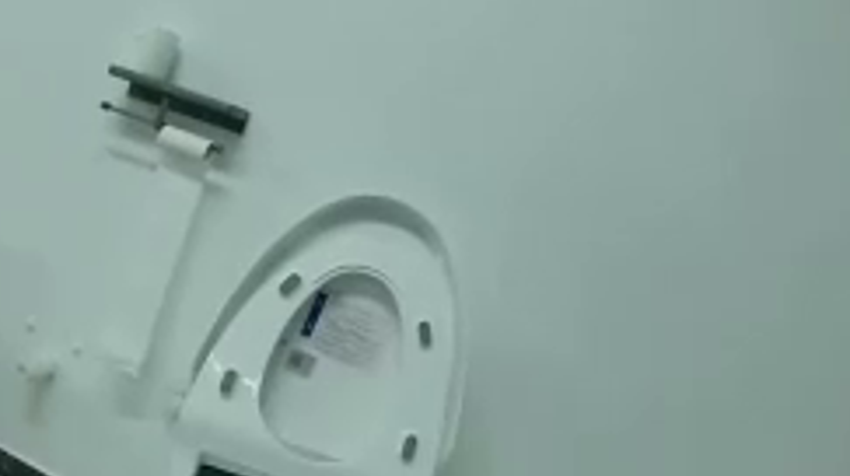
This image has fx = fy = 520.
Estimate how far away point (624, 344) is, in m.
0.995
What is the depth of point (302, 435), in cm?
83.8
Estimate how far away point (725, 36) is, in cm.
93.1
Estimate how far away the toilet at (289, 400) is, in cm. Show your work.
True size: about 39.6 cm
Opposite edges: (200, 364), (440, 461)
Size in pixels = sqrt((440 - 200)^2 + (461 - 364)^2) = 259 px
Distance from the camera = focal length * true size / size in pixels = 520 * 39.6 / 259 = 79.5 cm
